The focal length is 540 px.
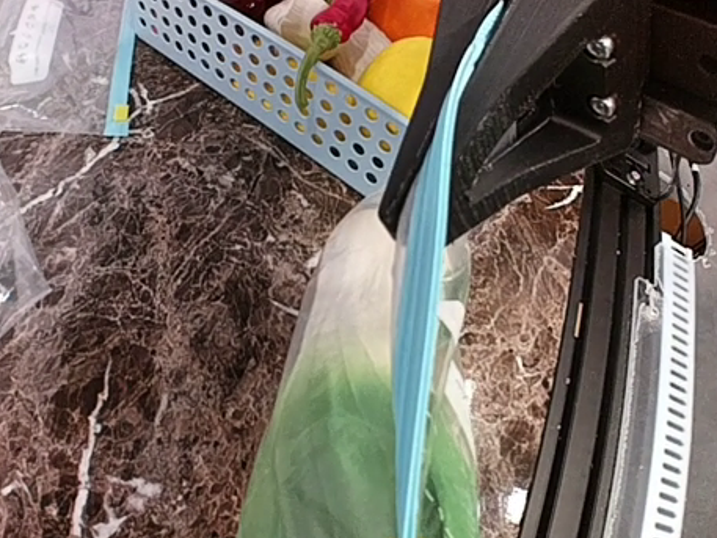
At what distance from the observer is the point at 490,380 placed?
1.024ft

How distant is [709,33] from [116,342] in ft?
0.937

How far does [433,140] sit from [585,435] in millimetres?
272

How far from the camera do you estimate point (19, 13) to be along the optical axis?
0.352 m

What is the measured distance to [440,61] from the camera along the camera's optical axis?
0.112 meters

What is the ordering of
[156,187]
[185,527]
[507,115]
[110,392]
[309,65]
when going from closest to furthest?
[507,115] < [185,527] < [110,392] < [309,65] < [156,187]

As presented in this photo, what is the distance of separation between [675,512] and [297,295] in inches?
11.37

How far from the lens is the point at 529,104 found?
4.27 inches

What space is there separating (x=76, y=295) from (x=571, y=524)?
0.315 metres

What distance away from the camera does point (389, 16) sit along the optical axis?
0.387 metres

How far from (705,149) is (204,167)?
0.292 m

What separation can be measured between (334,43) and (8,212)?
0.223 m

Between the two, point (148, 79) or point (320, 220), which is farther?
point (148, 79)

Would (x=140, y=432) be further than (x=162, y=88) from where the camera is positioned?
No

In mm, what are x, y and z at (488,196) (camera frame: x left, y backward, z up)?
(-31, -124, 17)

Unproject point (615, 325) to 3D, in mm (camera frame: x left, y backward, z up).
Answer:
(-189, -364, -41)

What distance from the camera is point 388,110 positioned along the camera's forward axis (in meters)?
0.285

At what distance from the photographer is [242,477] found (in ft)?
0.820

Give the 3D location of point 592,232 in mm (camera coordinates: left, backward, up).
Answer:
(-188, -407, 31)

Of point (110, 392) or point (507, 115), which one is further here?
point (110, 392)

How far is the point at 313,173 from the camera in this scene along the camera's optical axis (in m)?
0.359

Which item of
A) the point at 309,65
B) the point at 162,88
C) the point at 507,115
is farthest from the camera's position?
the point at 162,88

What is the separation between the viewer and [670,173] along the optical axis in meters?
0.474
